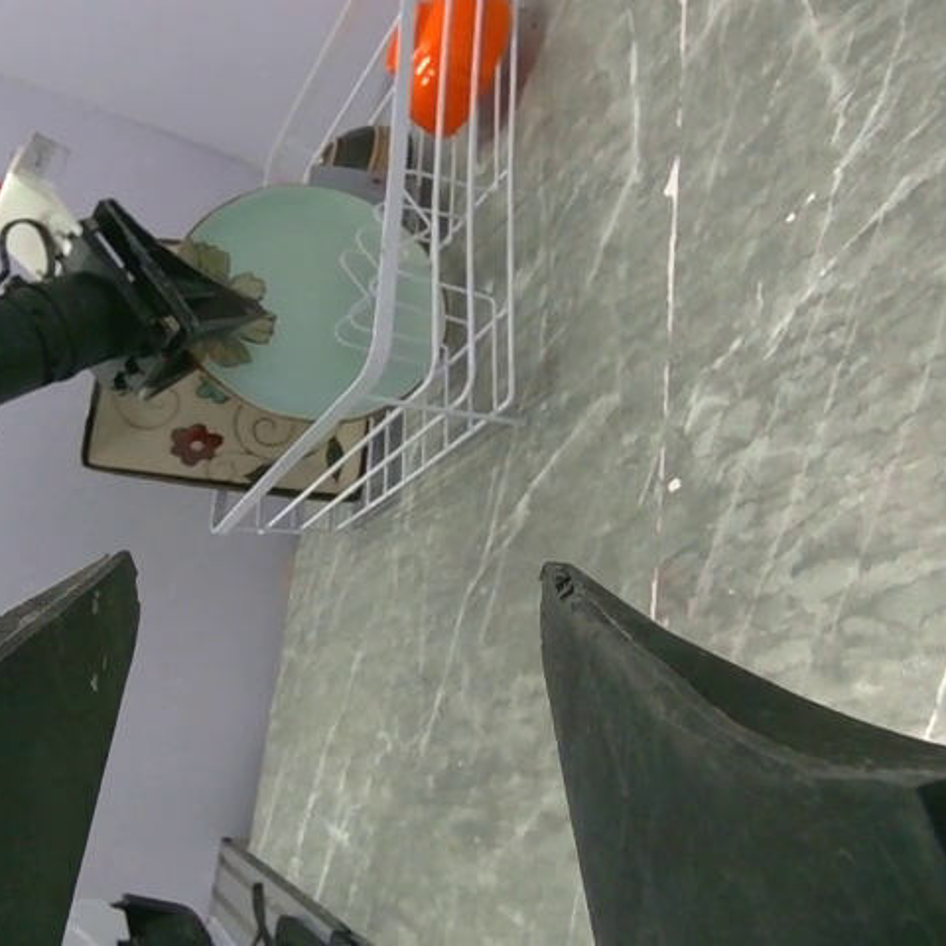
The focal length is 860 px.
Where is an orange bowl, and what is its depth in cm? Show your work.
Location: (446, 93)
Opposite edges: (412, 63), (495, 70)
Size in the image = sqrt((495 - 412)**2 + (70 - 63)**2) = 83 px
True size ~ 6.3 cm
Depth = focal length * true size / size in the image = 860 * 6.3 / 83 = 65.3 cm
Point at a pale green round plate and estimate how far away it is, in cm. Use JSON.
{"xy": [272, 245], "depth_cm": 61.7}
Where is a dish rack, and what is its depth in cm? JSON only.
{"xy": [452, 192], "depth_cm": 69.4}
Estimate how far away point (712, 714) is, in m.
0.081
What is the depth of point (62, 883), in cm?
11.4
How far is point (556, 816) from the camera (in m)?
0.399
